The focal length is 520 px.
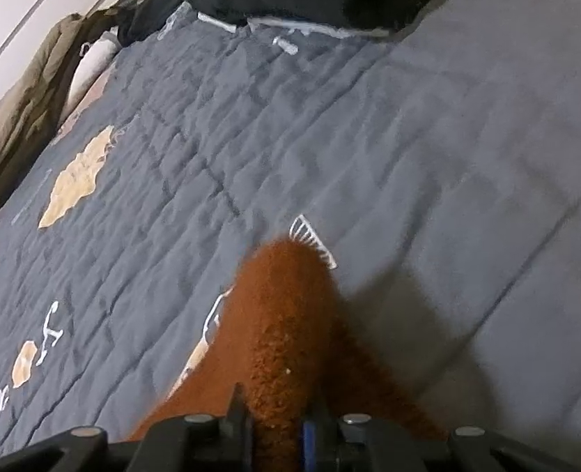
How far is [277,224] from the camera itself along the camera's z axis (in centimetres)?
32.0

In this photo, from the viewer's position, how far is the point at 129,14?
1.348 metres

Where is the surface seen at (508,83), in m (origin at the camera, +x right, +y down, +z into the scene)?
(0.116, -0.082, 0.251)

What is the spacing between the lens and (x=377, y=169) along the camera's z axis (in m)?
0.287

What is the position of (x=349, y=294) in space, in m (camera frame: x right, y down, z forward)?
(0.028, 0.028, 0.245)

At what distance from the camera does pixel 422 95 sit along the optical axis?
0.297 meters

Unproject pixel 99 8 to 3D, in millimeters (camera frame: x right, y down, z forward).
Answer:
(-607, -744, 1487)

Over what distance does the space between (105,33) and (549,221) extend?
1456mm

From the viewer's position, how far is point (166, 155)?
540 mm

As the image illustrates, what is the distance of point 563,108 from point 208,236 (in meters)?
0.252

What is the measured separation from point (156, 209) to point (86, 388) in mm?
175

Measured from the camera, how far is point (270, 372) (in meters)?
0.119

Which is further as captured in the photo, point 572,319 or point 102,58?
point 102,58

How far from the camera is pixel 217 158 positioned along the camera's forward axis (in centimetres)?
44.4

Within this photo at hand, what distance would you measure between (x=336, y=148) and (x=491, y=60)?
11.3cm

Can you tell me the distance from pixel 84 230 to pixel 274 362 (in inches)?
22.26

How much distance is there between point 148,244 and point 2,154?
110.8 cm

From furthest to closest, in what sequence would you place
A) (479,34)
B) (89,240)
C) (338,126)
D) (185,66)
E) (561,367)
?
(185,66)
(89,240)
(338,126)
(479,34)
(561,367)

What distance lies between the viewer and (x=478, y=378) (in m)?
0.175

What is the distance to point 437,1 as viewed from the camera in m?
0.349

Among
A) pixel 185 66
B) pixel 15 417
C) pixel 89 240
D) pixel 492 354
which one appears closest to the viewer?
pixel 492 354

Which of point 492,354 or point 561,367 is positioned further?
point 492,354

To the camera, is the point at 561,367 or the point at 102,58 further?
the point at 102,58
